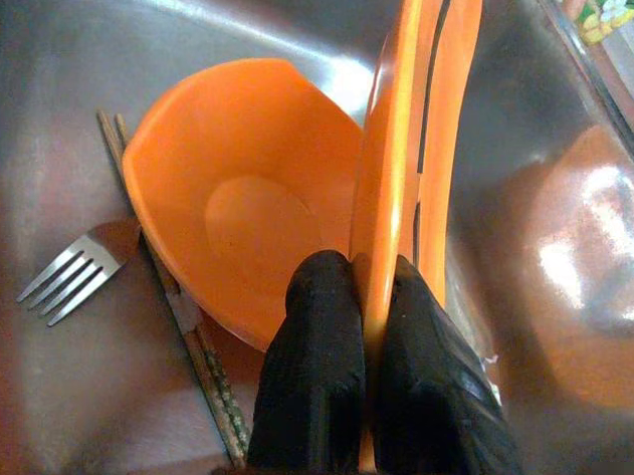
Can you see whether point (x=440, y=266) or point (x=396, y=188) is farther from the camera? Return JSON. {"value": "point (x=440, y=266)"}
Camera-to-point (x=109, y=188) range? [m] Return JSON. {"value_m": 0.211}
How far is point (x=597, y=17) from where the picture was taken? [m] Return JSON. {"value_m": 0.334}
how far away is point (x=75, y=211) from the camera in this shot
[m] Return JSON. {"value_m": 0.193}
